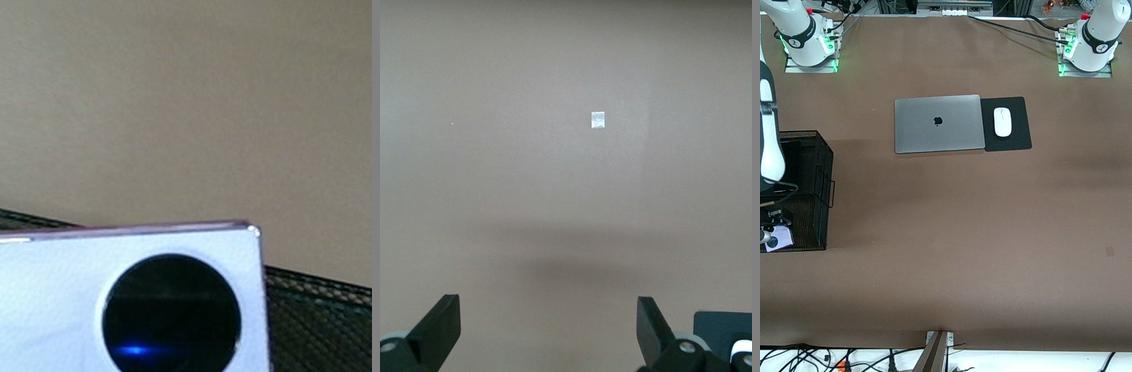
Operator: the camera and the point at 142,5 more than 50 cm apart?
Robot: no
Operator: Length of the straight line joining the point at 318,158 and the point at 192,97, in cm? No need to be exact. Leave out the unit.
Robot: 6
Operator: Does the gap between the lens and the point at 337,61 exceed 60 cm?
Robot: no
